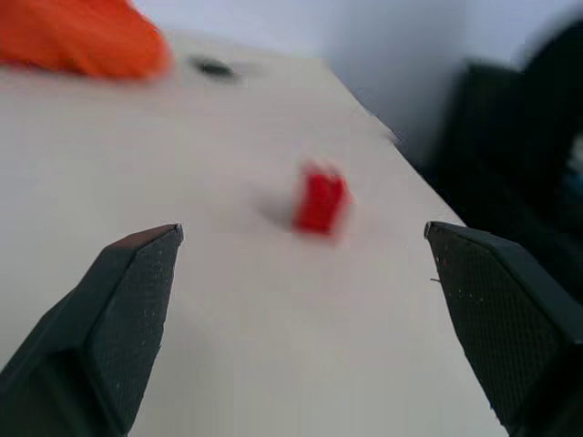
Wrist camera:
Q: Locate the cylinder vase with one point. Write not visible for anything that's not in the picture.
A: not visible
Q: Guess how far the spot at <129, 370> is from the lens. Use centimeters. Round it.
A: 7 centimetres
Q: Point to the red cube, then give the depth in centimeters. Write not visible for anything that's not in the picture.
A: <319, 200>, 24 centimetres
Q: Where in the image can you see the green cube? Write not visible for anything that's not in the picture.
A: not visible
